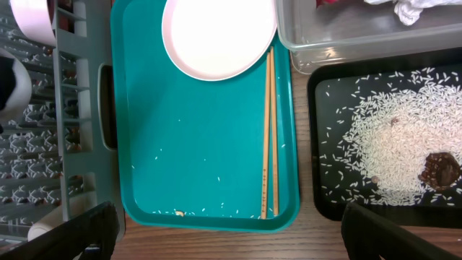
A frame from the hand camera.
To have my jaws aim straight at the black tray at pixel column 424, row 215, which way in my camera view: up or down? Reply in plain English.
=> Shift down, then it points at the black tray at pixel column 424, row 215.
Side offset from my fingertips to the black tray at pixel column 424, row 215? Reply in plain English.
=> That's 9.0 in to the right.
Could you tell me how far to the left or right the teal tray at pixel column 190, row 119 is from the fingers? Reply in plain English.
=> From here, 2.5 in to the left.
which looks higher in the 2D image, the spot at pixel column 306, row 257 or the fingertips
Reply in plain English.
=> The fingertips are higher in the 2D image.
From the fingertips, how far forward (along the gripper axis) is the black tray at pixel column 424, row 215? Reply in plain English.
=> 5.3 in ahead.
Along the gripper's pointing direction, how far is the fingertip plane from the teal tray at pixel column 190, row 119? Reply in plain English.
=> About 11.0 in along the axis.
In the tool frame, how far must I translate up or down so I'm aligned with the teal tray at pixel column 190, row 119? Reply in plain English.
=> For the arm to point straight at the teal tray at pixel column 190, row 119, its up/down shift in the gripper's own frame is 2.8 in down.
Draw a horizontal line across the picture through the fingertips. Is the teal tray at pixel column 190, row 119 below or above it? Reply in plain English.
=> The teal tray at pixel column 190, row 119 appears above the fingertips in the picture.
